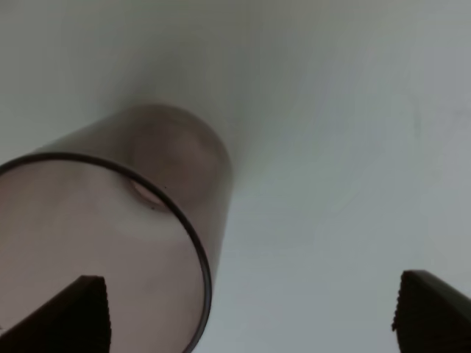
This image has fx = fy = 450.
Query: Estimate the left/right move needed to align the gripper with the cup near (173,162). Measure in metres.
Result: left 0.028
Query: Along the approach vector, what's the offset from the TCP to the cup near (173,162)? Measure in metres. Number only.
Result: 0.056
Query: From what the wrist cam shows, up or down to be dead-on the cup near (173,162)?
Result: up
